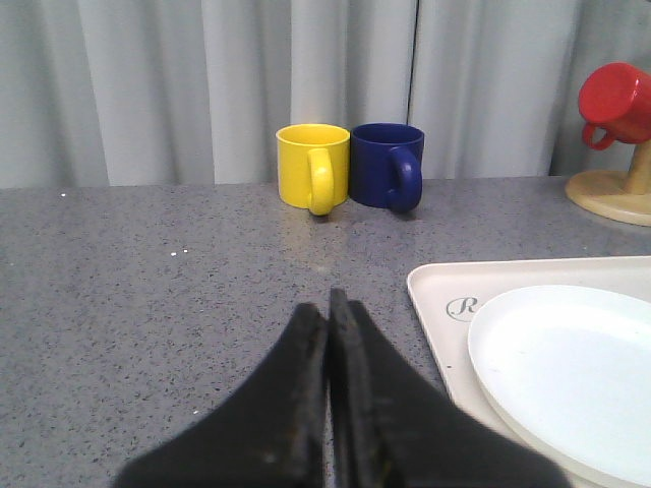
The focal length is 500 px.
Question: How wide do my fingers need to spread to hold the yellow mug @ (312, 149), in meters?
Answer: 0.085 meters

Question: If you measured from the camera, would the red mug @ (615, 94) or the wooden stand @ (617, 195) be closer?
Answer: the red mug

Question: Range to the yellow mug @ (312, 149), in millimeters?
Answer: 564 millimeters

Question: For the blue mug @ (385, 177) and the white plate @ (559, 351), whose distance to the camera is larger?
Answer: the blue mug

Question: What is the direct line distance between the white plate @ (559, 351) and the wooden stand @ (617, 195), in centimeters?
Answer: 32.6 centimeters

